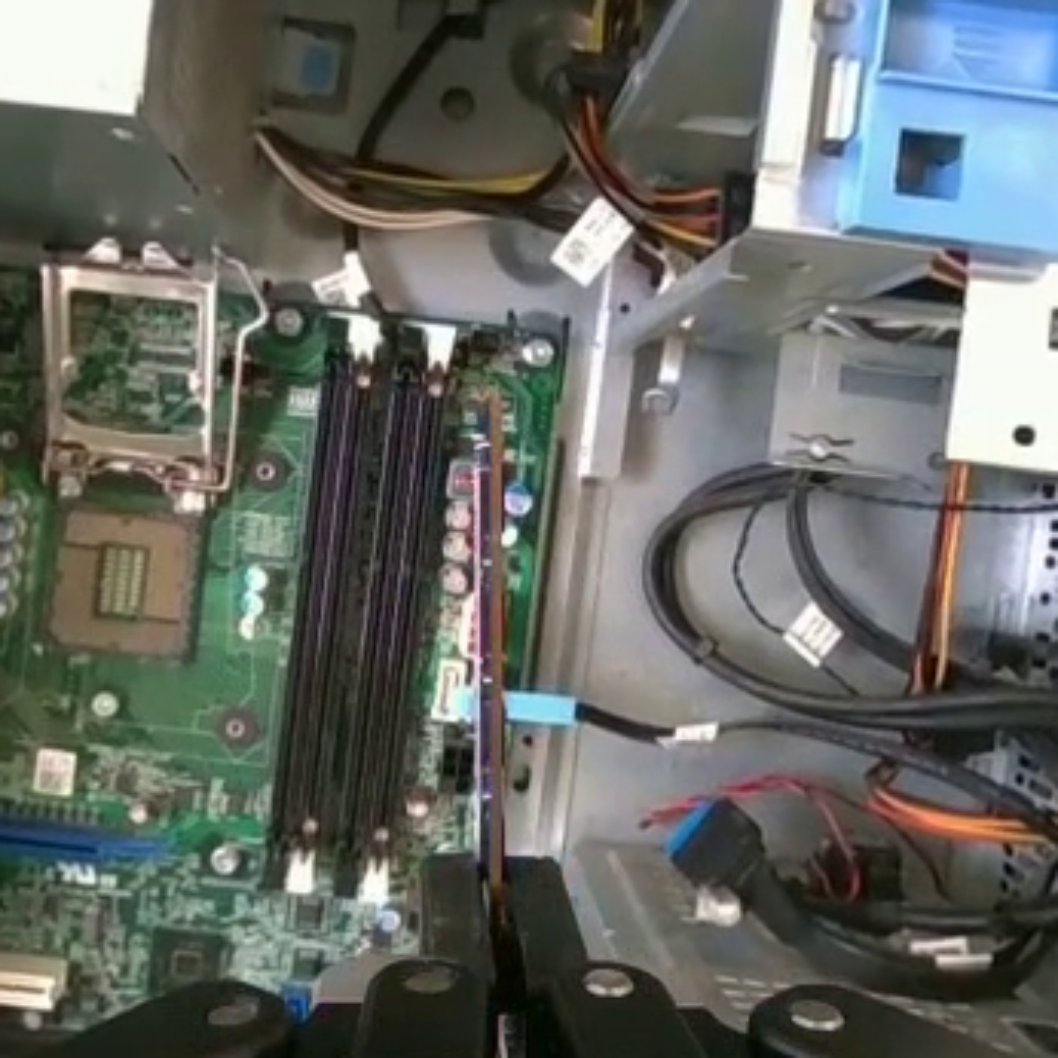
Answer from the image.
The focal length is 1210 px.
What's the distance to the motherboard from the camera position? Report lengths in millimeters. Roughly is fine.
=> 350 millimetres
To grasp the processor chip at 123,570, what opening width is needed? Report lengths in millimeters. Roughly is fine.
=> 40 millimetres
